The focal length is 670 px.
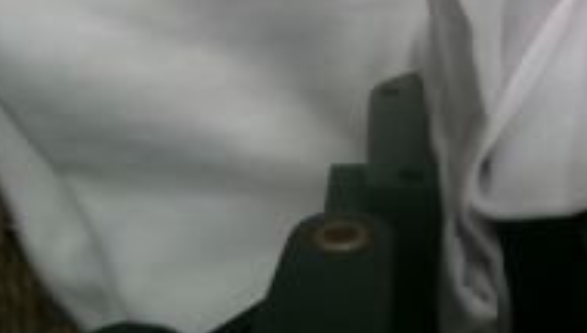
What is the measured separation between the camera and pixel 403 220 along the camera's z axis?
7.9cm

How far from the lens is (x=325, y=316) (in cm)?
6.2

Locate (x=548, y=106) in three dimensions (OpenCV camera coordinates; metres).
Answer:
(0.032, -0.008, 0.081)

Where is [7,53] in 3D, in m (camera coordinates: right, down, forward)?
(-0.056, -0.023, 0.139)

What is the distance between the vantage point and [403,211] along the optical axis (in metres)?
0.079

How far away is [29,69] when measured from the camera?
0.454 ft

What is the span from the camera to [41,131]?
14.1 centimetres

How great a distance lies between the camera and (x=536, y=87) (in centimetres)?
8.3

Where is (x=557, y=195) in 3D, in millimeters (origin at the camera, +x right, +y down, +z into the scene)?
(31, 4, 75)

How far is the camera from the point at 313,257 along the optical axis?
0.232 ft

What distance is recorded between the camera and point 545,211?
0.247 ft

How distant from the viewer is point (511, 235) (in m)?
0.077

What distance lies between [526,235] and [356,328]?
27mm
